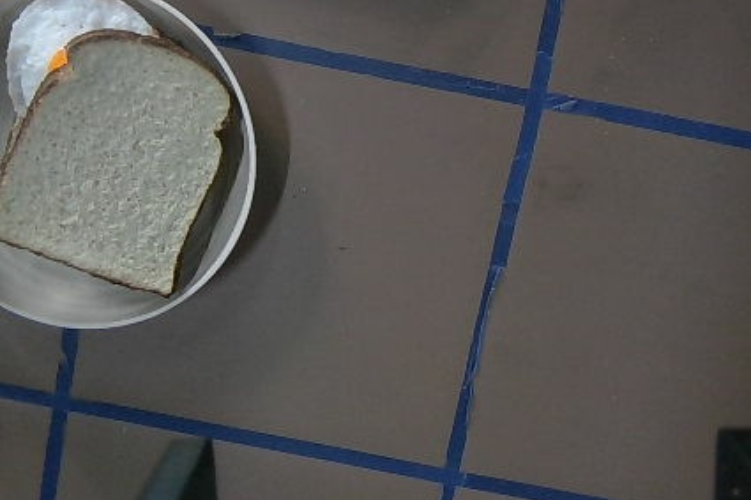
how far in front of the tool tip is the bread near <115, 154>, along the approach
30.2 cm ahead.
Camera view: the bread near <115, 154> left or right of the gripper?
Left, that's it.
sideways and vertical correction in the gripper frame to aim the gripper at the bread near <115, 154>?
It's 17.2 cm left and 3.1 cm up in the gripper's frame.
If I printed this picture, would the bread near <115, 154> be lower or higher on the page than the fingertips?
In the picture, the bread near <115, 154> appears higher than the fingertips.
